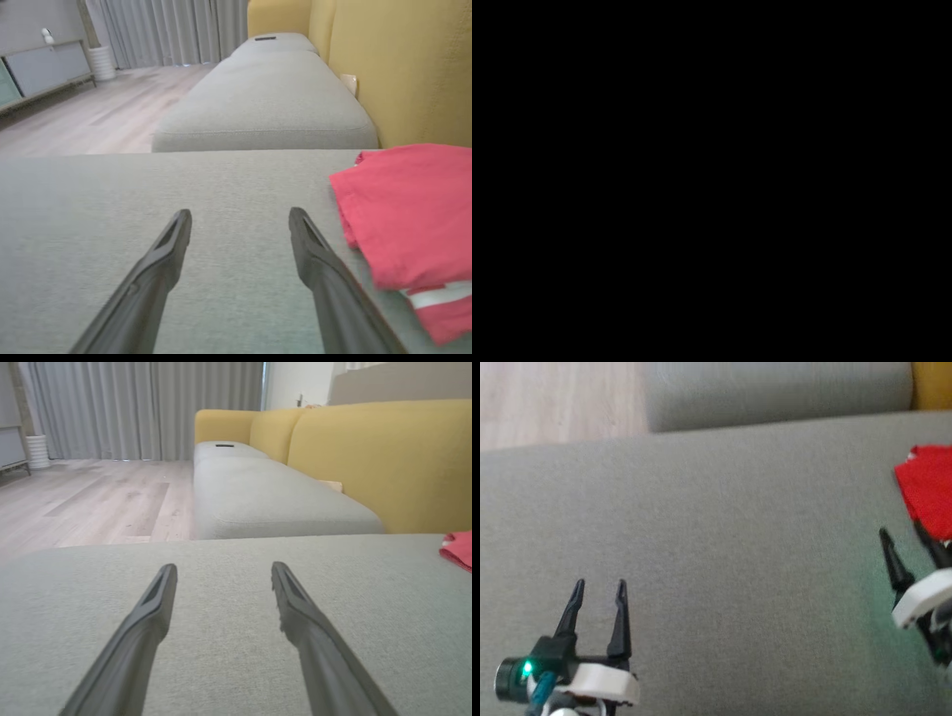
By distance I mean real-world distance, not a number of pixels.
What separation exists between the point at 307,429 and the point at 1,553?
1704 millimetres

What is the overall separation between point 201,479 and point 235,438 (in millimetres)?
1836

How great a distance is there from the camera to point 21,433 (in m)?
2.234

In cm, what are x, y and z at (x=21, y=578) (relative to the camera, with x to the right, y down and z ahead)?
(-31.7, 5.7, 32.6)

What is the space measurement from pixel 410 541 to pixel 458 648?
314mm

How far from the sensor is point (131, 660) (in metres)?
0.063

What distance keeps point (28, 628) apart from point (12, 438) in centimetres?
285.6

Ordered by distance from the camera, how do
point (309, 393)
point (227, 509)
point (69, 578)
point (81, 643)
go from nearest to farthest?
point (81, 643), point (69, 578), point (227, 509), point (309, 393)

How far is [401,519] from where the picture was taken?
75.5 centimetres

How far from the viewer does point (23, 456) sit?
227.6 cm

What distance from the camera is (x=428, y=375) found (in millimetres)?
1004

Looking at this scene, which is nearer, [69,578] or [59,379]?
[69,578]

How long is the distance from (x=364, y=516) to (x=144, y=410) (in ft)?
11.457

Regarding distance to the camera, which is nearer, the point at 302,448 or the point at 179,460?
the point at 302,448

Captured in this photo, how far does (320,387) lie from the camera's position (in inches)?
73.66

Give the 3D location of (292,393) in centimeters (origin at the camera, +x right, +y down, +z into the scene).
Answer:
(54.8, -140.5, 238.9)

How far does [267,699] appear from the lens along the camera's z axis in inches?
7.62

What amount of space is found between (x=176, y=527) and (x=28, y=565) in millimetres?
1045

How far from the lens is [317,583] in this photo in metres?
0.334

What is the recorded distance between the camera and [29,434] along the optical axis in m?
2.557

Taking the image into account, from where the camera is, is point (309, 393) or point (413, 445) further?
point (309, 393)

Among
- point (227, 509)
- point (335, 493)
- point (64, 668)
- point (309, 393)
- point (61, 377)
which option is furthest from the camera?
point (61, 377)

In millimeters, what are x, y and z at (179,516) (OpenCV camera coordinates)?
(-378, -152, 1585)
